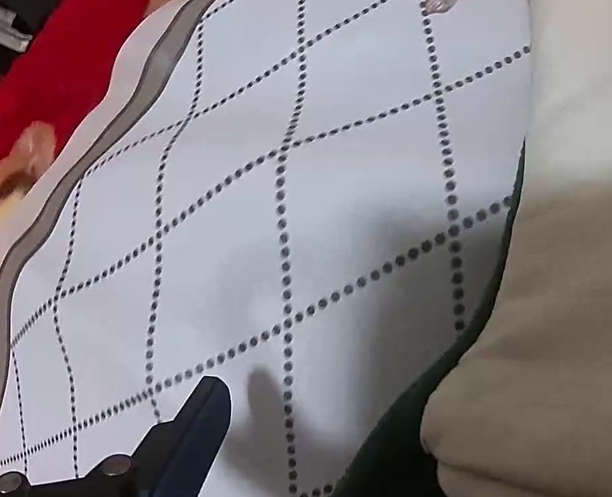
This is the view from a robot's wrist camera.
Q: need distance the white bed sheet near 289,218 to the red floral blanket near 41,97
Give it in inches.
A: 10.4 inches
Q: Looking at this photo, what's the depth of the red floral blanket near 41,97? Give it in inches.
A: 10.5 inches
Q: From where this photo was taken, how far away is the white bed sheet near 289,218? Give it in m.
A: 0.156 meters
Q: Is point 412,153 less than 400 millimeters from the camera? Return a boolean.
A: true
